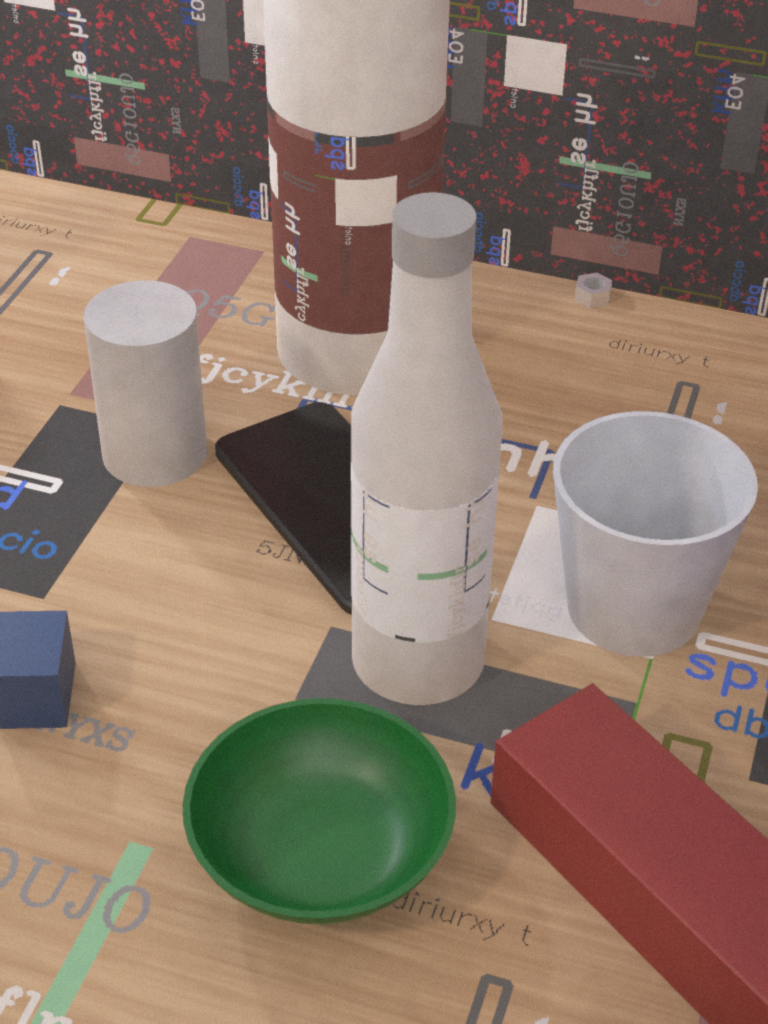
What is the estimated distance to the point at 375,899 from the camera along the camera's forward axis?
64.2 cm

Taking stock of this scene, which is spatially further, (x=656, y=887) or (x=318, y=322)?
(x=318, y=322)

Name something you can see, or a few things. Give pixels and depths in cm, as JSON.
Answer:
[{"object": "bowl", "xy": [319, 810], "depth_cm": 68.3}, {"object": "bottle", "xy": [425, 470], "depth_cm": 63.9}]

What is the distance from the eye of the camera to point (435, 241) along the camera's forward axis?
0.587 metres

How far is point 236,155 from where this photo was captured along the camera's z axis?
1201mm

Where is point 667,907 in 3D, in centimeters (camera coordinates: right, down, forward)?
(10.3, 14.4, 60.6)

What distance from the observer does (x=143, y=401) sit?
79.9 centimetres

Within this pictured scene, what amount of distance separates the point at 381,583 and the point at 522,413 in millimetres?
223

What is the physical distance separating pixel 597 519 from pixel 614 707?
0.410ft

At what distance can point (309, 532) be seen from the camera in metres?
0.800

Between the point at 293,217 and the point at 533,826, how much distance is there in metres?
0.336

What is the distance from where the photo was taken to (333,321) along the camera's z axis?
0.861 meters

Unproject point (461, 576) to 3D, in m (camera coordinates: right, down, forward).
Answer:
(0.032, 0.026, 0.684)

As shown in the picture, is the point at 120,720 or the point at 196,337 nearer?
the point at 120,720

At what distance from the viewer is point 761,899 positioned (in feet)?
1.997

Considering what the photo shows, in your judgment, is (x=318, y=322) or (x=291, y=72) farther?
(x=318, y=322)

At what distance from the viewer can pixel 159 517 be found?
819 mm

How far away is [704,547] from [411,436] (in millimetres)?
144
